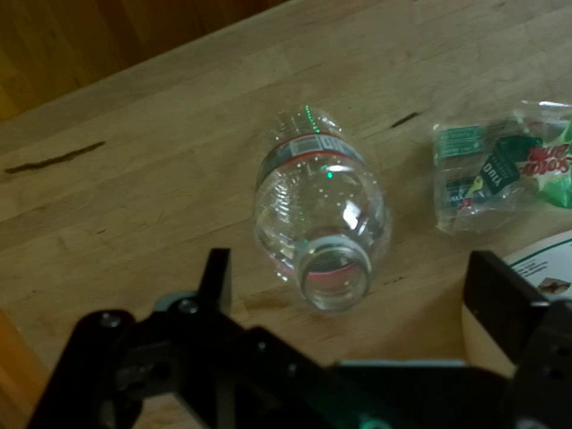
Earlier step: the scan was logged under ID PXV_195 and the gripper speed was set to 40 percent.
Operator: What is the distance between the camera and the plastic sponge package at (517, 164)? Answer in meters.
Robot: 0.311 metres
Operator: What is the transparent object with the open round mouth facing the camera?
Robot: It is an empty clear plastic bottle.
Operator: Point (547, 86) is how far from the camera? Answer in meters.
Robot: 0.327 metres
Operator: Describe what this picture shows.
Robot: A black gripper is above a wooden surface with a clear plastic bottle, a crinkled clear plastic package with green and red printing, and part of a round white container at the right edge.
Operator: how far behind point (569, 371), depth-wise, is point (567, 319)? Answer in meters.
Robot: 0.025 metres
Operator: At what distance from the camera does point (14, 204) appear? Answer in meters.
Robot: 0.335 metres
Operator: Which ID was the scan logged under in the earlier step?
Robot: PXV_195
